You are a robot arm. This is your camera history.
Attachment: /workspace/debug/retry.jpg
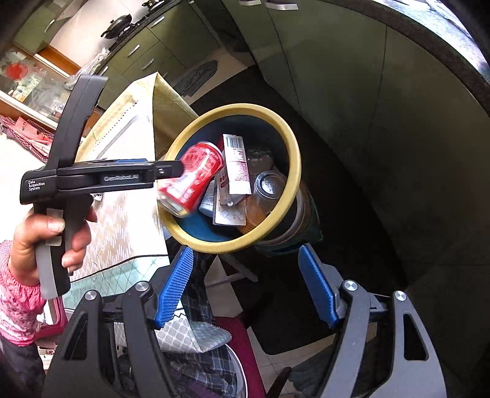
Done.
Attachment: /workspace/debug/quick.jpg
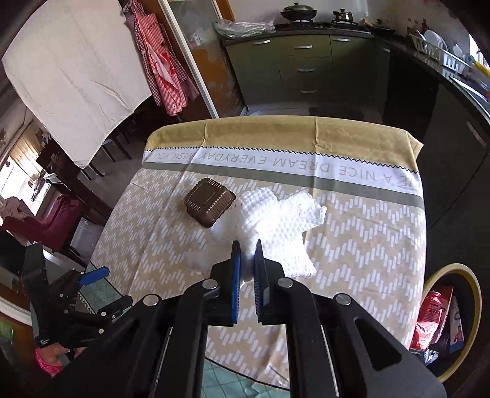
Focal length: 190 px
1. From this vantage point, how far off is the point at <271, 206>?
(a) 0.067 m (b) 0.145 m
b
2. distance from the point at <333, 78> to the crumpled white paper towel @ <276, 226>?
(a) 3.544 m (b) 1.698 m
b
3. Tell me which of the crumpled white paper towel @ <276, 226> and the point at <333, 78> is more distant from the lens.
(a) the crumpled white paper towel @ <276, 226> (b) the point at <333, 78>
b
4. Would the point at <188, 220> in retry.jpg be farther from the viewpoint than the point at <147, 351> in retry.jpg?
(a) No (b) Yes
b
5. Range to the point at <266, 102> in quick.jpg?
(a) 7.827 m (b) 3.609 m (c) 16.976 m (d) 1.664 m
d
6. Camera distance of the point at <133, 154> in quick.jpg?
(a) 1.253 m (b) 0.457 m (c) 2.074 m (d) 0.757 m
c
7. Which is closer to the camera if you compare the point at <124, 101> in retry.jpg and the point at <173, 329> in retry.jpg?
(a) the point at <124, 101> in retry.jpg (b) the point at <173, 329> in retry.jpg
b
